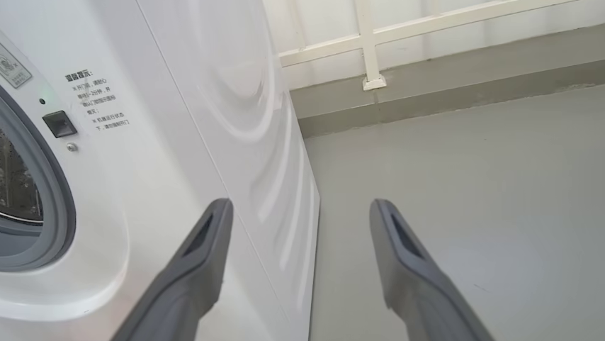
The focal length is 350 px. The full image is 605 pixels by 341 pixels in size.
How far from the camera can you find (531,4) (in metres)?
1.112

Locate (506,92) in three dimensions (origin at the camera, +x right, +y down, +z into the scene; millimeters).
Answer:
(637, -245, 1108)

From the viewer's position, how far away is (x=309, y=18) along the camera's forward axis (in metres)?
1.216

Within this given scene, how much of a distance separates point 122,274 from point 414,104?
39.85 inches

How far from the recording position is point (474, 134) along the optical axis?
3.329ft

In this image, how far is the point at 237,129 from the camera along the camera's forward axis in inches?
17.32

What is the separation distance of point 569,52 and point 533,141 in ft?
1.395

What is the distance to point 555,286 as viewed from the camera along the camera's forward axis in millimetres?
584

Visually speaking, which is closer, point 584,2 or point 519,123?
point 519,123

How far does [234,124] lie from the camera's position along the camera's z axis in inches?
16.86

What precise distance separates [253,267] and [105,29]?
0.952ft

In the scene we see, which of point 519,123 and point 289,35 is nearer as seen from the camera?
point 519,123

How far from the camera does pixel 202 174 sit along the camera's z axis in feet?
1.103

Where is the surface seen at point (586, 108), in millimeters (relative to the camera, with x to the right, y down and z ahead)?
(795, -175, 983)

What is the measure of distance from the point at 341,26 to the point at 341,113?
0.311 meters

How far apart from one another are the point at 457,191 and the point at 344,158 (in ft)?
1.139

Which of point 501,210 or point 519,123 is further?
point 519,123

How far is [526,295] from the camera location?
58.4 cm

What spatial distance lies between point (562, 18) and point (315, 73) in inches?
34.42

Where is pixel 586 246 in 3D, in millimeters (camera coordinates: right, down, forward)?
(517, 138, 632)

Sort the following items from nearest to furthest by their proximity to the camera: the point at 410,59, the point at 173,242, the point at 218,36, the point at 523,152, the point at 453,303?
the point at 453,303, the point at 173,242, the point at 218,36, the point at 523,152, the point at 410,59

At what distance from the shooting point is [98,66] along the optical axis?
0.251 meters

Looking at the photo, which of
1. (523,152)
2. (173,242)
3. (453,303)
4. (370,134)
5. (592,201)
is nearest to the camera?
(453,303)
